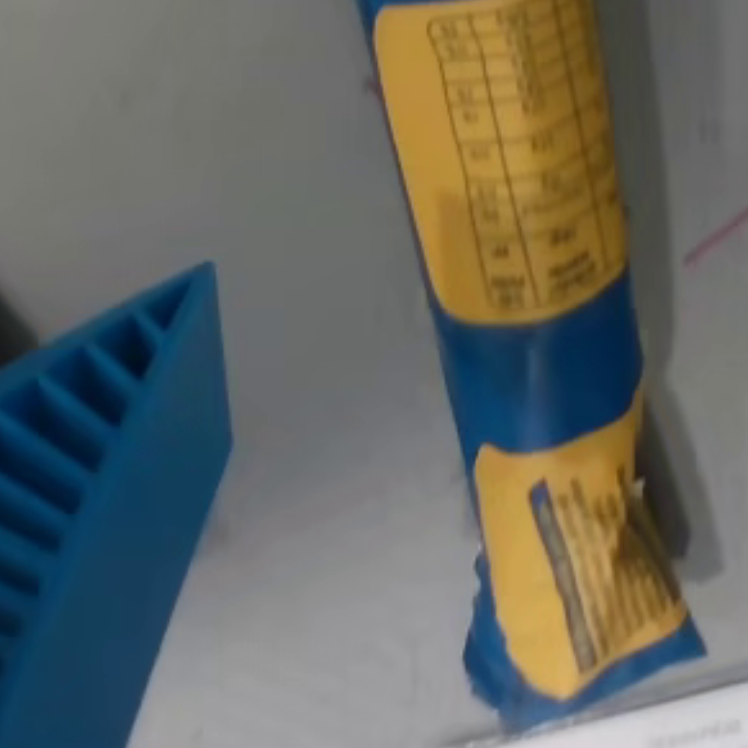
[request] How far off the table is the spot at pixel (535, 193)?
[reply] Its height is 3.3 cm.
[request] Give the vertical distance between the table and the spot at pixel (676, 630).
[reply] Its height is 2.0 cm.
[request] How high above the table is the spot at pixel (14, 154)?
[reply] It's 0.0 cm up.
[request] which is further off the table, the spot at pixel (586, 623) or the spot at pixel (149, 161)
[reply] The spot at pixel (586, 623) is higher.
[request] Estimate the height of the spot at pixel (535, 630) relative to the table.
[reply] Its height is 2.9 cm.
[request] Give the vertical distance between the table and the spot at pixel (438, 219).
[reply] Its height is 2.8 cm.
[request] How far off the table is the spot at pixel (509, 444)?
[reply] Its height is 3.1 cm.
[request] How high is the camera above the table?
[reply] The camera is at 24.4 cm.
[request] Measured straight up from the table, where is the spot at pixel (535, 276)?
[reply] Its height is 3.3 cm.
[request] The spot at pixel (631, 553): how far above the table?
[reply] It's 2.8 cm up.
